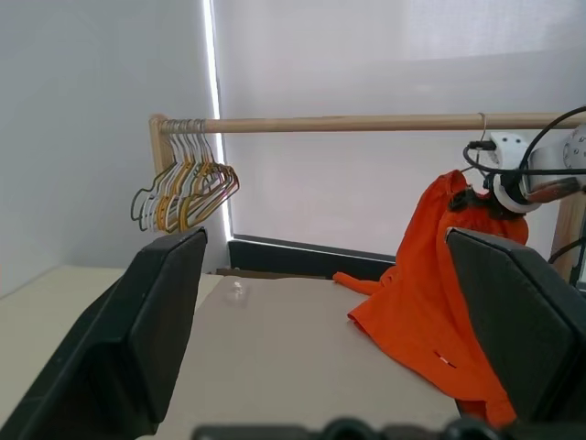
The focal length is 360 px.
**Question:** Distance of the spot at pixel (456,214) from the lens? Report lengths in centimeters. Round it.
**Answer:** 51 cm

**Question:** Can you tell if the spot at pixel (542,368) is closer to the camera than the spot at pixel (501,151)?
**Answer:** Yep

**Question:** I need to know which is nearer the camera, the spot at pixel (404,253) or the spot at pixel (419,349).
**Answer:** The spot at pixel (419,349)

**Question:** is the spot at pixel (527,396) nearer to camera compared to the spot at pixel (494,203)
**Answer:** Yep

